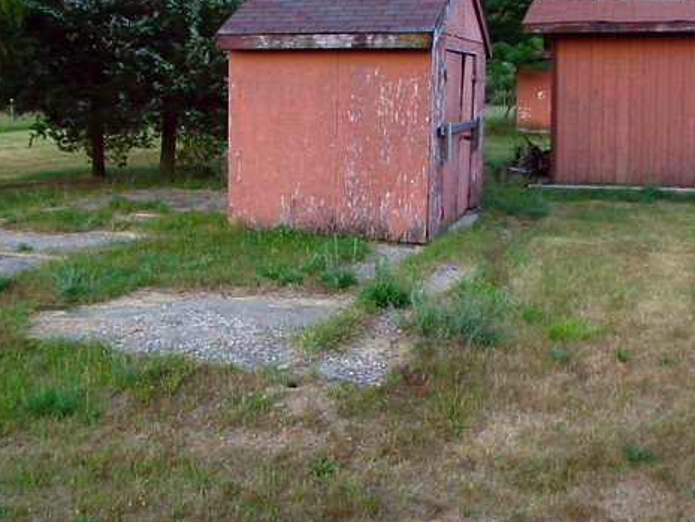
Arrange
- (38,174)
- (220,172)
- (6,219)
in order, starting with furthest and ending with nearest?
(38,174) → (220,172) → (6,219)

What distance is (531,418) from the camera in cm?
475

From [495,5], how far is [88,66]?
12834mm

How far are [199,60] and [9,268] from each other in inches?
263

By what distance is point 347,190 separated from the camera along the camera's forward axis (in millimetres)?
9485

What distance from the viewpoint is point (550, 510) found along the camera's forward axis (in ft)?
12.5

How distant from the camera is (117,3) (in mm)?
14211

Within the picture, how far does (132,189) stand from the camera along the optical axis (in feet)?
47.6

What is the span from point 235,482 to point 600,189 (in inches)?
423

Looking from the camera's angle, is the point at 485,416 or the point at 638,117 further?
the point at 638,117

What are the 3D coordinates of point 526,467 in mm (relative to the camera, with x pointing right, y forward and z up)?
(771, 4203, -884)

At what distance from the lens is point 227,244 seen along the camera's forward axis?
9.02m

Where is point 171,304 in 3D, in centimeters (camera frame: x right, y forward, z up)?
(-126, 684, -31)

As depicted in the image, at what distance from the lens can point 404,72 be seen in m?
9.08

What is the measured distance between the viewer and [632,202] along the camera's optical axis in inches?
500

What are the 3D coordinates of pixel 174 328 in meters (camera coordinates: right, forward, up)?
(-1.11, 6.17, -0.43)

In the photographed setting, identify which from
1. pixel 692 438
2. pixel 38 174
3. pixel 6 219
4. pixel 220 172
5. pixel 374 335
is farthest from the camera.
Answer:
pixel 38 174

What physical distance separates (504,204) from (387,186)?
3.02 m

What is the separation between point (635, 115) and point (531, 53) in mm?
11252

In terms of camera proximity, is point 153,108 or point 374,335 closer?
point 374,335

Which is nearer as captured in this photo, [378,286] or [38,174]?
[378,286]

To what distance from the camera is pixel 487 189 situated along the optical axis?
529 inches

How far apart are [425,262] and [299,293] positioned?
4.47ft
